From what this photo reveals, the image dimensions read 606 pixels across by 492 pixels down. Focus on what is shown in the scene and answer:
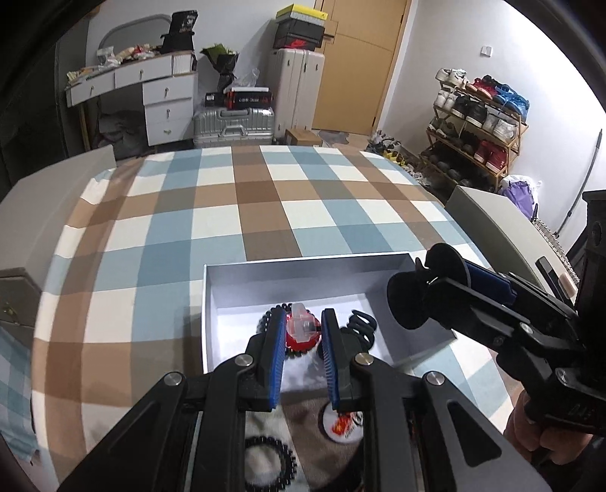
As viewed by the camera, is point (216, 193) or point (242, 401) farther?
point (216, 193)

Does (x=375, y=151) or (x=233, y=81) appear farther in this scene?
(x=375, y=151)

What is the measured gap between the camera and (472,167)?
1.17 meters

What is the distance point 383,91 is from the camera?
1.79m

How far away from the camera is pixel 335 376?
0.07 metres

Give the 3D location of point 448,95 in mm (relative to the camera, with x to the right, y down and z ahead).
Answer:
(949, -1073, 1023)

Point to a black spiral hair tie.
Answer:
(267, 460)

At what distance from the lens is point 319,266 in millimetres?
190

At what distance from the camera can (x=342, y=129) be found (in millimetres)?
2051

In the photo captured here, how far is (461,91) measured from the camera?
0.93 metres

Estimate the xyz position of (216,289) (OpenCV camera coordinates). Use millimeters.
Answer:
(-69, 24, 176)

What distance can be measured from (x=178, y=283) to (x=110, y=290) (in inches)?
3.40

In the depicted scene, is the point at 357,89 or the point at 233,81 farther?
the point at 357,89

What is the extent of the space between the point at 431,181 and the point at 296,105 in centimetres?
108.2

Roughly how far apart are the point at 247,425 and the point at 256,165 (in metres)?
0.41

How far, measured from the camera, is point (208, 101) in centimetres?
106.2

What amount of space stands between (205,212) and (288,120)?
1380 millimetres

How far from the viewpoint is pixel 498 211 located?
0.40 metres
